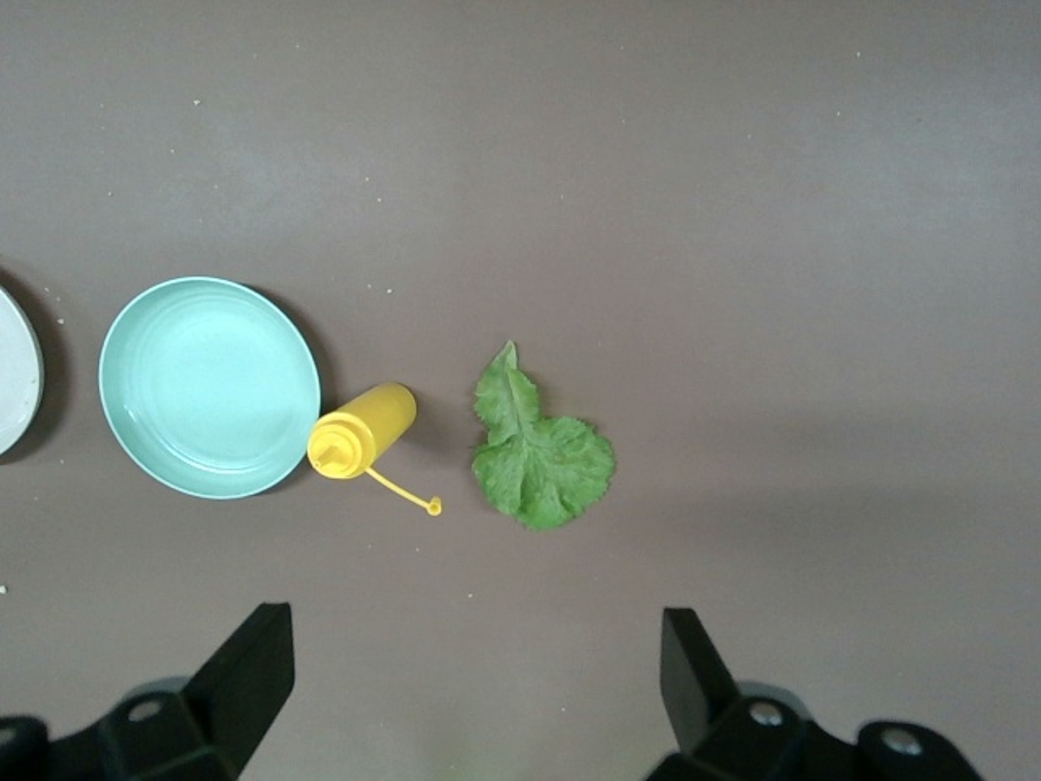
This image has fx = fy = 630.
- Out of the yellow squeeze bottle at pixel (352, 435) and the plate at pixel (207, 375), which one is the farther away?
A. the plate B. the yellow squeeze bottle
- A.
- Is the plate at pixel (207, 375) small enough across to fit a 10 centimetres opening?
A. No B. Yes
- A.
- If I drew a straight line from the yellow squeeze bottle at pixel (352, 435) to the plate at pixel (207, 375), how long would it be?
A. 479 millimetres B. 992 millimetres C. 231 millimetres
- C.
